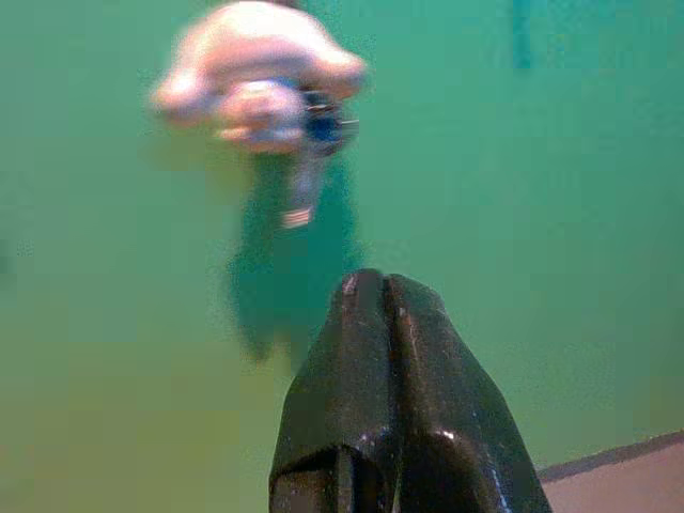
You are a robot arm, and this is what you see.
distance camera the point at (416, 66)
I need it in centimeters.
15.2 cm, roughly.
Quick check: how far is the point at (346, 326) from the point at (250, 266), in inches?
Looks like 4.0 in.
